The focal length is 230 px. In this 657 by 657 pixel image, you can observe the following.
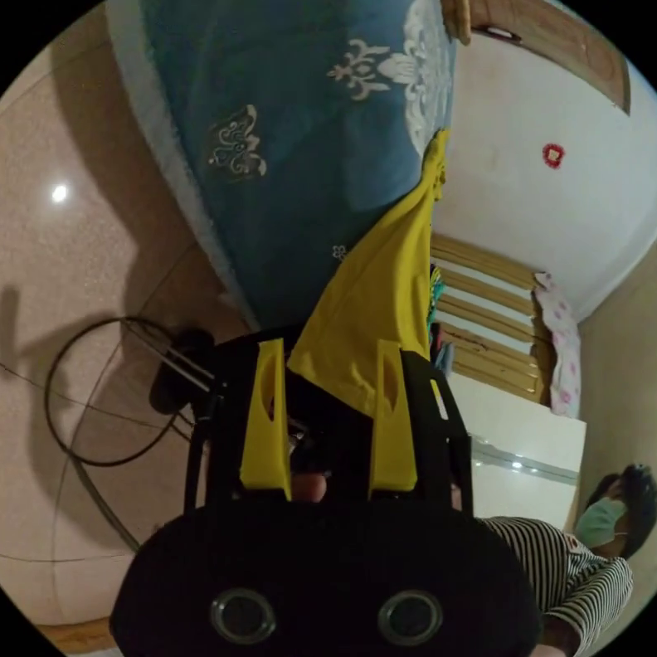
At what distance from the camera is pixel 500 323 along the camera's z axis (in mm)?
2959

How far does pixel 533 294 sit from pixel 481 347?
1646 mm

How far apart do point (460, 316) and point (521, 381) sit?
1269mm

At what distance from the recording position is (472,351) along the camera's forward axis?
2779mm

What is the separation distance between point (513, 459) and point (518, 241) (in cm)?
337.0

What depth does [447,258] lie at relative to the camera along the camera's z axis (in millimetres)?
3652

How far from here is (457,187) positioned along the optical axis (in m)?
2.998

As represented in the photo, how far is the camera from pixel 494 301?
313.8 centimetres

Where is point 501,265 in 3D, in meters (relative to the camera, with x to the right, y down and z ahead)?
(3.027, -1.168, 3.396)

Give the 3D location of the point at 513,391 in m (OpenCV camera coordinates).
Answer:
(2.426, 0.756, 2.402)

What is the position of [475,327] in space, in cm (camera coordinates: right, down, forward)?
(211.8, -5.7, 298.6)

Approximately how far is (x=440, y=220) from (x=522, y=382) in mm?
2956

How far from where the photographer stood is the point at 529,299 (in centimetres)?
302.3

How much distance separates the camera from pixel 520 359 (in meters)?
2.621

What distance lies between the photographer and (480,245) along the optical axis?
358.2 cm

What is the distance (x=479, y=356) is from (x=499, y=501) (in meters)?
1.846

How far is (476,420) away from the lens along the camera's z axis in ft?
7.355

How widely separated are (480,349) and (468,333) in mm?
285
